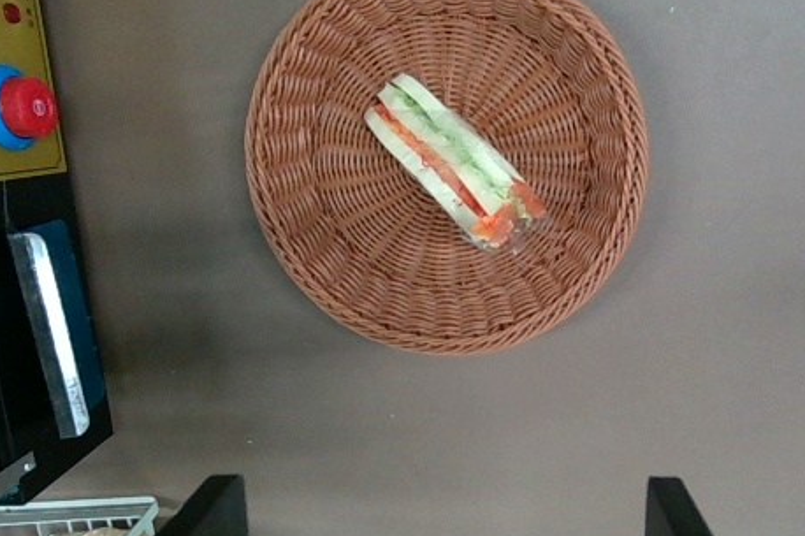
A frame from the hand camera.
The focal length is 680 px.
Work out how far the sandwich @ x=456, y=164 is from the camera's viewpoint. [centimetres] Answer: The sandwich @ x=456, y=164 sits about 44.6 cm away.
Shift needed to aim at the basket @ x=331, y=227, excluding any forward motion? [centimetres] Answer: 12.3 cm left and 2.1 cm up in the end effector's frame.
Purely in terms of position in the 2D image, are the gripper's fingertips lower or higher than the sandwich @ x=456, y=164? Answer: The gripper's fingertips are lower in the 2D image.
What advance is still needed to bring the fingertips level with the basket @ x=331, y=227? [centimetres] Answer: Roughly 39.6 cm.
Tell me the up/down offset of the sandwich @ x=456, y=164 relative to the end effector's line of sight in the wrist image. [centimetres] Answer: About 7.3 cm up.
